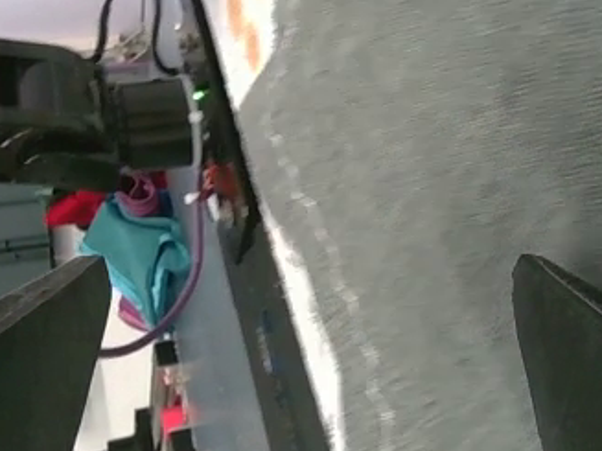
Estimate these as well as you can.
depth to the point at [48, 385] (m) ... 0.118
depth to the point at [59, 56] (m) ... 0.446
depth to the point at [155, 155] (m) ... 0.471
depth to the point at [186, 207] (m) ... 0.676
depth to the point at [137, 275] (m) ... 0.758
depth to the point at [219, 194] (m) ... 0.483
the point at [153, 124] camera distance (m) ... 0.463
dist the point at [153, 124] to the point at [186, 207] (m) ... 0.219
